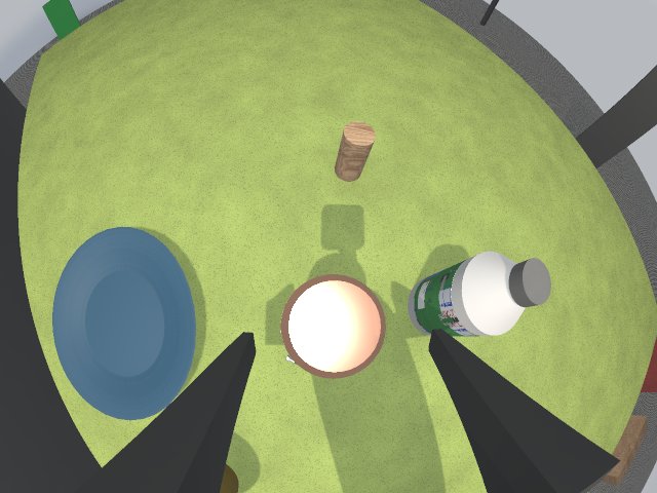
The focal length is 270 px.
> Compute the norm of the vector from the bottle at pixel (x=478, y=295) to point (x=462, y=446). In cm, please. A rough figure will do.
~21 centimetres
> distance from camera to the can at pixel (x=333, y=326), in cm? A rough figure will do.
I'd say 13 centimetres.
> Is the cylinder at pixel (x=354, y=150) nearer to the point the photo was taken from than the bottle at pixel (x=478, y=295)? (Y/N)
N
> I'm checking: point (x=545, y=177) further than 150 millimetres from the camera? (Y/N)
Y
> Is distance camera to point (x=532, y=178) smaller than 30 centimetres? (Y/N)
N
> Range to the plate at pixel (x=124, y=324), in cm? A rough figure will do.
Somewhere near 22 centimetres.
